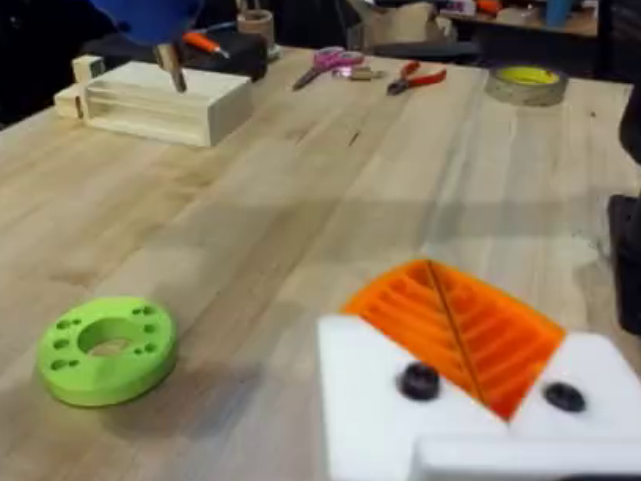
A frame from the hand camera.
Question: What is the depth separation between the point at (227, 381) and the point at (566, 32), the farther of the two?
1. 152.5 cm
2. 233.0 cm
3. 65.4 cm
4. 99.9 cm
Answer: 1.

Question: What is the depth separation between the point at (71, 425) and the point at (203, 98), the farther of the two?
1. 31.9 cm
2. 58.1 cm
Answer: 1.

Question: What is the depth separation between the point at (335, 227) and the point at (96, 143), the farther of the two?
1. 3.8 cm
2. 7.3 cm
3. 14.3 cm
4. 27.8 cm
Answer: 3.

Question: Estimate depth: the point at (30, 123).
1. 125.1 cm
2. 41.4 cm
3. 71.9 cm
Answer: 3.

